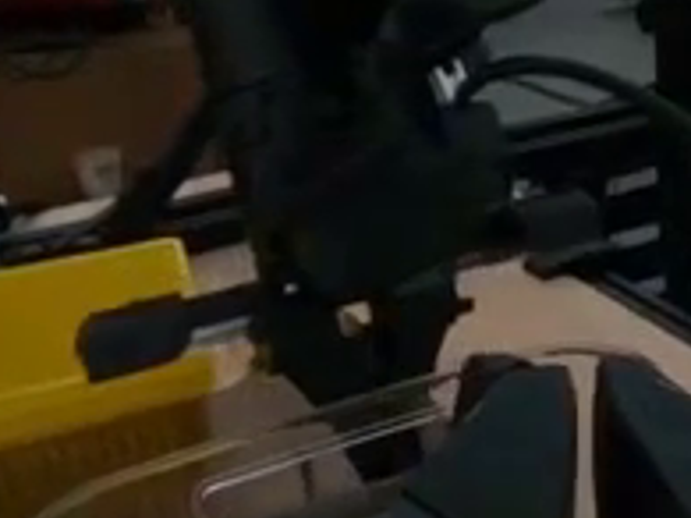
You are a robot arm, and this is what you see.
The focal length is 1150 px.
the surface at [352, 246] → the surface at [203, 420] length: 137 mm.
the surface at [232, 228] depth: 814 mm.
the surface at [203, 420] depth estimate: 464 mm.
greater camera distance (the surface at [625, 402], the surface at [320, 370]): The surface at [320, 370].
proximity winner the surface at [568, 161] vs the surface at [352, 246]: The surface at [352, 246].
